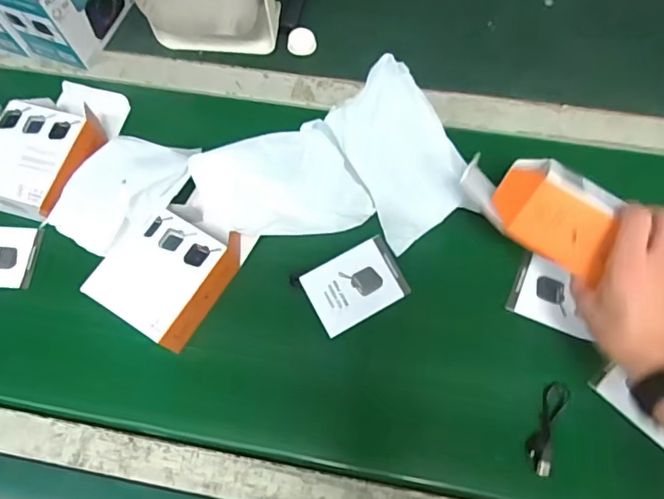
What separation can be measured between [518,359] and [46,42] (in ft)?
2.210

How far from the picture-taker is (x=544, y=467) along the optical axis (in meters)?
0.472

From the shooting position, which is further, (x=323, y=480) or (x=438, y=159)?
(x=438, y=159)

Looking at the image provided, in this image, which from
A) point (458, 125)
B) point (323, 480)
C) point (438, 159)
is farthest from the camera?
point (458, 125)

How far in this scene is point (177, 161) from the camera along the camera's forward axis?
0.513m

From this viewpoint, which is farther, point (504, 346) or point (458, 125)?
point (458, 125)

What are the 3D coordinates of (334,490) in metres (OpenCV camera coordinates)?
(0.002, 0.224, 0.473)

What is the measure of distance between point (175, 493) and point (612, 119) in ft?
2.080

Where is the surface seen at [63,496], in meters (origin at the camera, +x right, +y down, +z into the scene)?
(-0.253, 0.232, 0.478)

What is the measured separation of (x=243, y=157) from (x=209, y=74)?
0.184 metres

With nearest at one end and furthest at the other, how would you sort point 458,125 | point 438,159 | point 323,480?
point 323,480 < point 438,159 < point 458,125

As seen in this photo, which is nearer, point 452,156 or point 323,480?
point 323,480

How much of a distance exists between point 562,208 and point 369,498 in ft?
1.035

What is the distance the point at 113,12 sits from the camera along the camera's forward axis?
0.670 meters

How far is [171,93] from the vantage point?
2.110 ft

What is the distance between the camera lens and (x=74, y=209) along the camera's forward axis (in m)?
0.467

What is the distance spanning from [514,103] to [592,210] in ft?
0.765

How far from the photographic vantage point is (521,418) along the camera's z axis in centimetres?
50.7

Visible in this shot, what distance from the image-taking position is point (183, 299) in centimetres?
48.6

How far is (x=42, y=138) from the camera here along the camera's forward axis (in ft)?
1.817

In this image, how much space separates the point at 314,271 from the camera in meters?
0.535

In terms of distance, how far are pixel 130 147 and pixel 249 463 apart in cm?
33.2

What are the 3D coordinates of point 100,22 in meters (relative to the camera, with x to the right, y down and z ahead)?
(-0.295, -0.289, 0.648)
